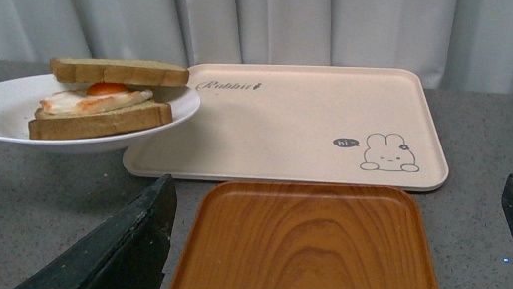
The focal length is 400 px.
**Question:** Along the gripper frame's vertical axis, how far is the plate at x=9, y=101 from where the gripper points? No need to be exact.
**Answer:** 14 centimeters down

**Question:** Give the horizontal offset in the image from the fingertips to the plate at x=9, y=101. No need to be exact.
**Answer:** 32 centimeters left

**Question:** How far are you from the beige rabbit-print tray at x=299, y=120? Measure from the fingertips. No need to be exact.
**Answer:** Approximately 45 centimeters

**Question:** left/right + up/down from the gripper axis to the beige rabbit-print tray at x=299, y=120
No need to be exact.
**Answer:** 1 centimeter left; 23 centimeters down

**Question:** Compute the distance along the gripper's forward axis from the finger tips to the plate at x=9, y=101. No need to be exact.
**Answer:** Approximately 28 centimeters

